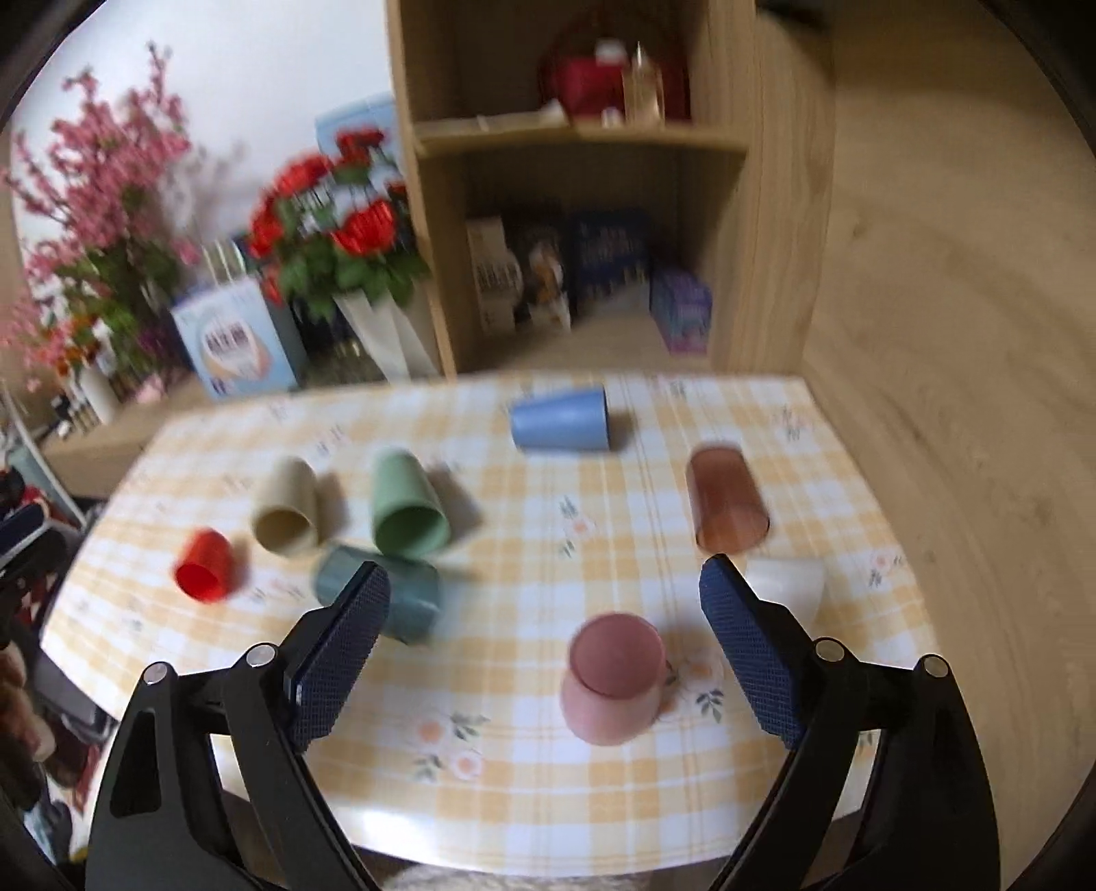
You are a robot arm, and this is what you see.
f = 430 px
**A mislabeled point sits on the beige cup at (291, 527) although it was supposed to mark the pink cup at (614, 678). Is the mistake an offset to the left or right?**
left

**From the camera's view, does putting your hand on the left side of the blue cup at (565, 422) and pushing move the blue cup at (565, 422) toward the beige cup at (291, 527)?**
no

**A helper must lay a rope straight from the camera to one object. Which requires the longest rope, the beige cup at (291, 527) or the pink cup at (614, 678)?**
the beige cup

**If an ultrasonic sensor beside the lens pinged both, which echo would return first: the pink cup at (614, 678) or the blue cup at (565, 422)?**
the pink cup

